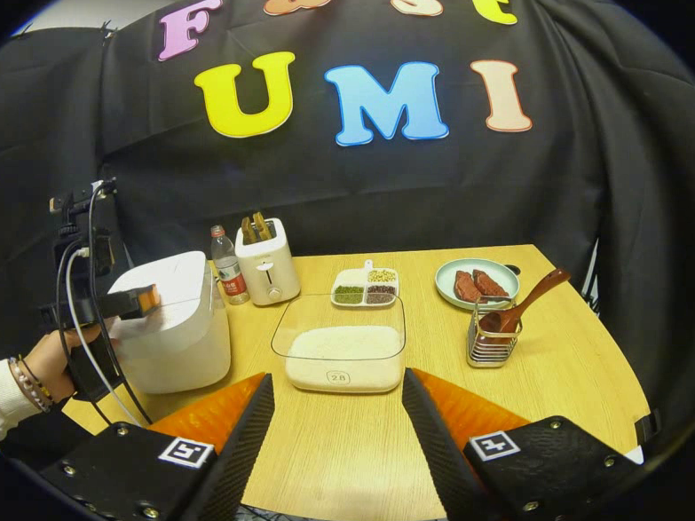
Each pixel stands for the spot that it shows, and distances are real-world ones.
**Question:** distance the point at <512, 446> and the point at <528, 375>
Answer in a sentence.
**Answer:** The point at <512, 446> and the point at <528, 375> are 42.3 centimetres apart.

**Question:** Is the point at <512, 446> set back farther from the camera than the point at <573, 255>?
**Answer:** nope

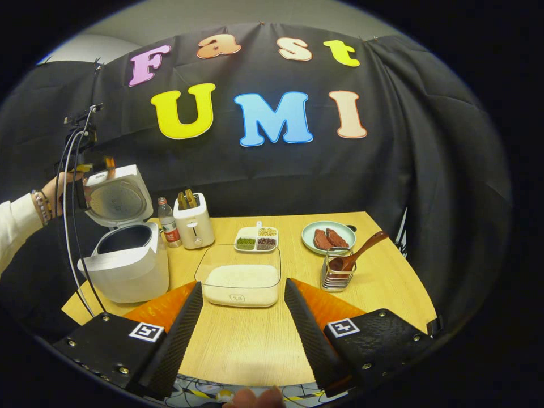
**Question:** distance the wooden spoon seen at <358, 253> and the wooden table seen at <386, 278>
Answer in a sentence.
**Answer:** The wooden spoon seen at <358, 253> and the wooden table seen at <386, 278> are 18.3 centimetres apart.

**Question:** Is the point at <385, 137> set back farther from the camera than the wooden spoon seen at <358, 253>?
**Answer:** yep

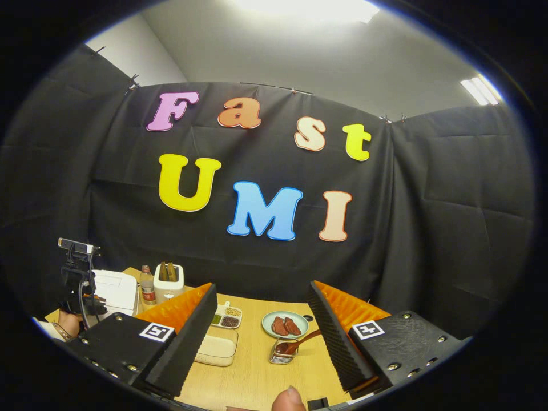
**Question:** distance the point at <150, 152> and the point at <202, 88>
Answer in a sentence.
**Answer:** The point at <150, 152> and the point at <202, 88> are 53.5 centimetres apart.

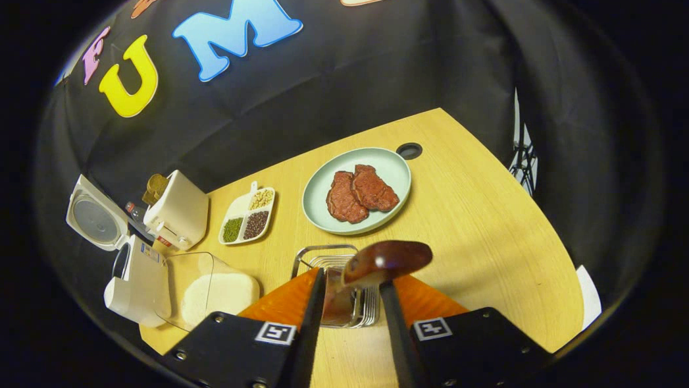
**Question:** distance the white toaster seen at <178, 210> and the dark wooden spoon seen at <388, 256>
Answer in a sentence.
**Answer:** The white toaster seen at <178, 210> and the dark wooden spoon seen at <388, 256> are 54.6 centimetres apart.

